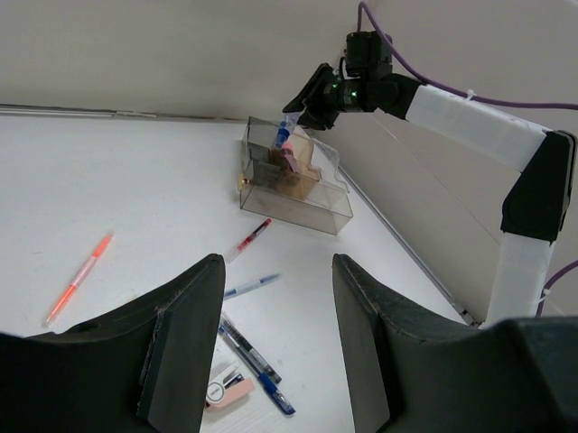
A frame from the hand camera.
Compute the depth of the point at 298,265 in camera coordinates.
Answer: The point at 298,265 sits about 0.647 m away.
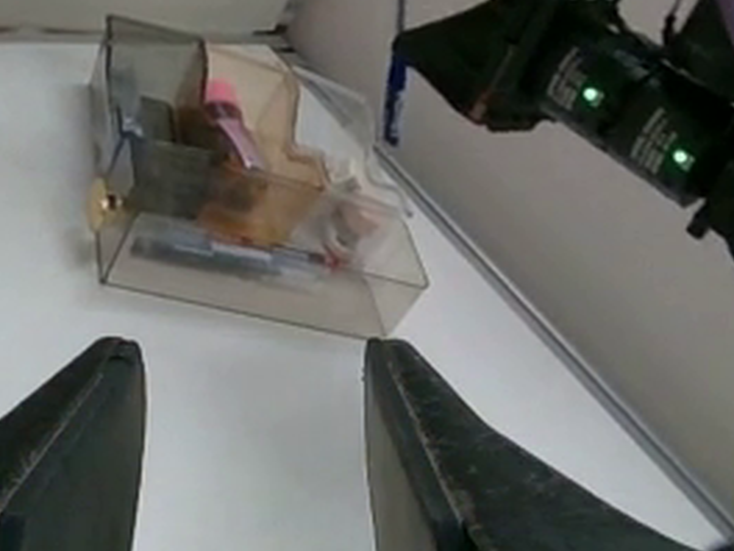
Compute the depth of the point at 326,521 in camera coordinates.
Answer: The point at 326,521 sits about 0.646 m away.
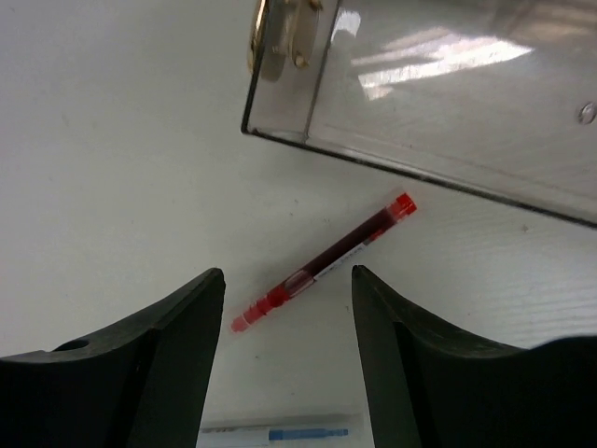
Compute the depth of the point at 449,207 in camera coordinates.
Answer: The point at 449,207 sits about 0.164 m away.
